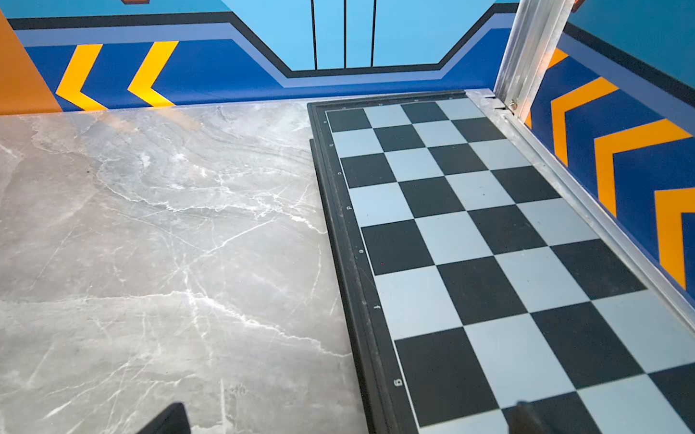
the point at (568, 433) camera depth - 0.125 metres.
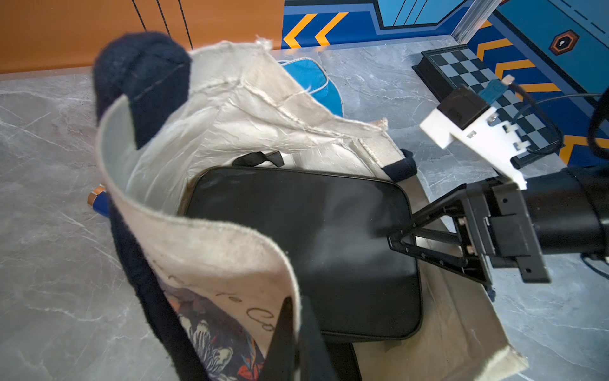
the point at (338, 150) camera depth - 0.265 metres.
